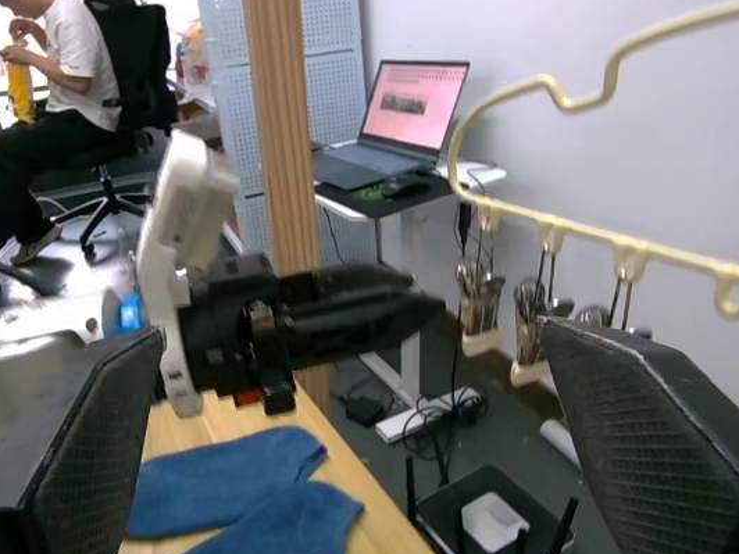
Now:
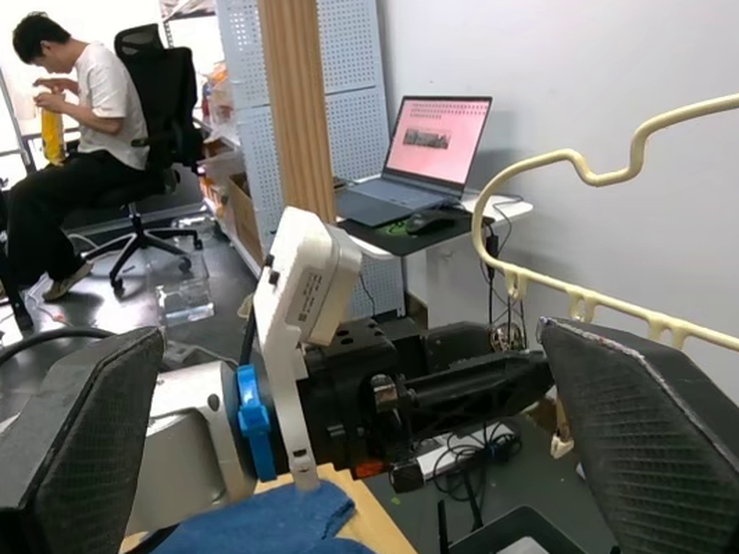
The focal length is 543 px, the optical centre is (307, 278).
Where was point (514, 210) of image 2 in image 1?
[488, 176]
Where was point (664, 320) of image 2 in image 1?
[630, 243]
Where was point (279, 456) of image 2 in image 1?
moved
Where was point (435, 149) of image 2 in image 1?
[412, 114]
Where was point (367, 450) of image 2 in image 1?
moved
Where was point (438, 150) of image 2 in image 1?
[414, 116]
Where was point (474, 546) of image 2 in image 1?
[440, 501]
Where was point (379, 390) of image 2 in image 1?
moved
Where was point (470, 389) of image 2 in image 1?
moved
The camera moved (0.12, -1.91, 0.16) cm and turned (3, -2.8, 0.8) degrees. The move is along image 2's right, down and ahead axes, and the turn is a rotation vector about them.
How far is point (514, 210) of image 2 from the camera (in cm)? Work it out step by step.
Same point in image 1: (488, 176)
Lens distortion: small
Corrected for the turn = (488, 176) rotated by (-3, 2.8, -0.8) degrees = (515, 201)
Disparity in y = 201 - 210 = -9 px, too small to triangulate
Depth ≈ 112.9 cm
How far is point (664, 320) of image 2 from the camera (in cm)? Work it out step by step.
Same point in image 1: (630, 243)
Lens distortion: small
Corrected for the turn = (630, 243) rotated by (-3, 2.8, -0.8) degrees = (666, 266)
Disparity in y = 266 - 320 = -54 px
Pixels from centre = 266 - 278 = -12 px
Depth = (focal length × move down - pixels from centre × move ahead) / disparity = (543 × (-1.91) - (-12) × 0.16) / (-54) = (-1037.13 - (-1.92)) / (-54) = -1035.21 / (-54) = 19.2 cm
